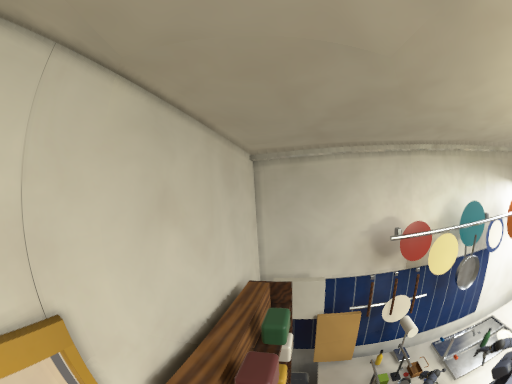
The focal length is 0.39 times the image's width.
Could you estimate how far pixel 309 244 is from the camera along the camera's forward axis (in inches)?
60.91

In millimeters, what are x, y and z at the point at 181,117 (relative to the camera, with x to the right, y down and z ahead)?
(-285, -285, 689)

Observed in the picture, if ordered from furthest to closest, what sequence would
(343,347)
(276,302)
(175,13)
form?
1. (343,347)
2. (276,302)
3. (175,13)

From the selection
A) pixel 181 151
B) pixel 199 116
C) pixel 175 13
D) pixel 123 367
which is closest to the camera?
pixel 175 13

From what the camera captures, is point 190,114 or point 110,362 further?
point 190,114

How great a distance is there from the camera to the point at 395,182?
136.5 centimetres

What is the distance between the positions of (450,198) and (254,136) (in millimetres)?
1829

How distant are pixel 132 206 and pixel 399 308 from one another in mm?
1796

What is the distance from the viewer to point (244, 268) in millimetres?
1272

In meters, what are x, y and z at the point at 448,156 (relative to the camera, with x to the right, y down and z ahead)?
(1.776, -0.328, 1.204)

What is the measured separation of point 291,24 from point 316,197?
1.357 meters

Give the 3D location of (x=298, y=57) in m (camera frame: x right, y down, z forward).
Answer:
(0.109, -0.345, 0.422)

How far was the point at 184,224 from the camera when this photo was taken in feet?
2.237

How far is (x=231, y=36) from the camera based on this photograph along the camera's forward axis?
33.7 centimetres

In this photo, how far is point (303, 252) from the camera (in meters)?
1.559

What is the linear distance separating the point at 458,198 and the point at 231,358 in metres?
2.143

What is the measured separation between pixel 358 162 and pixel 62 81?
1.735 m

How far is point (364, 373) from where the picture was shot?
39.19 inches

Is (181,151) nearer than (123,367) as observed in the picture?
No

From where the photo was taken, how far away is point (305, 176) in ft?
5.121

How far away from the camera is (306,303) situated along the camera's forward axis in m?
1.330

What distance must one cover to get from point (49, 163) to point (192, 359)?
0.650m

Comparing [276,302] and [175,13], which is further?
[276,302]
